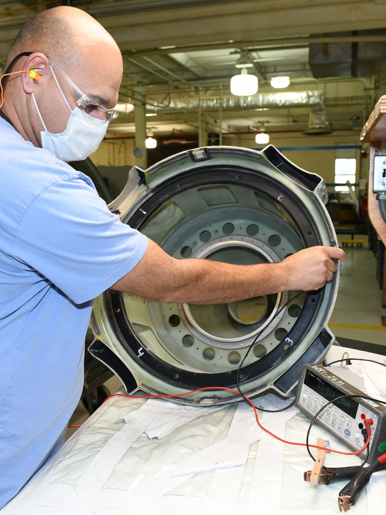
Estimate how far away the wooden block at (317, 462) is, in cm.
100.8
